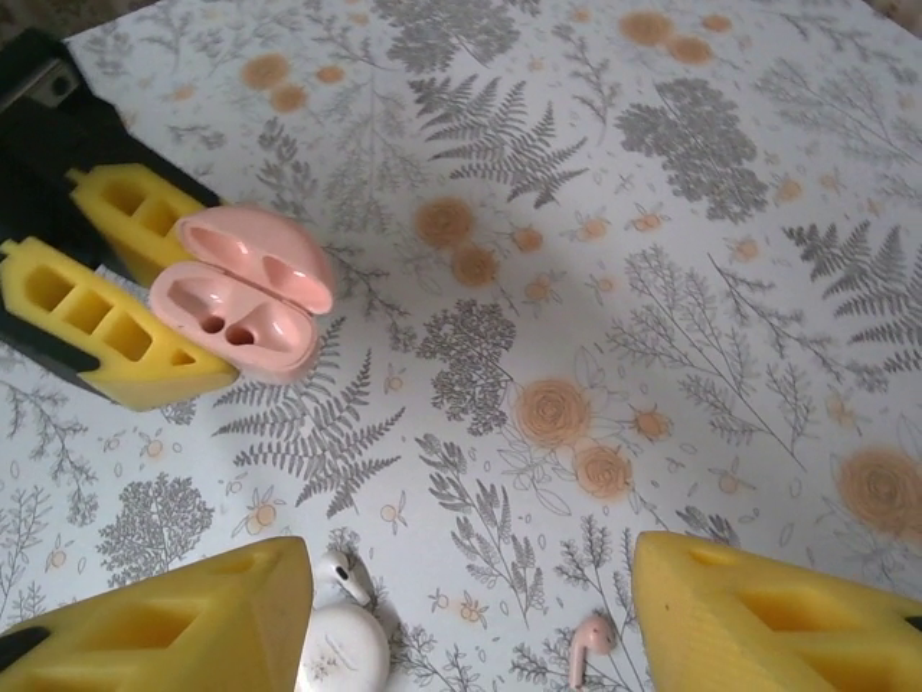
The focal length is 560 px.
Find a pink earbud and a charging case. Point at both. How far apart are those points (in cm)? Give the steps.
Pink earbud: pixel (594, 635), depth ≈ 26.2 cm
Charging case: pixel (248, 302), depth ≈ 16.1 cm
Offset across the image ≈ 19.2 cm
Depth offset = 26.2 − 16.1 = 10.1 cm
Distance = √(offset across the image² + depth offset²) = √(19.2² + 10.1²) = 21.7 cm
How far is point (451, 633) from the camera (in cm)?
27.2
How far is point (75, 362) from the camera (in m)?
0.148
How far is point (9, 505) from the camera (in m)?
0.315
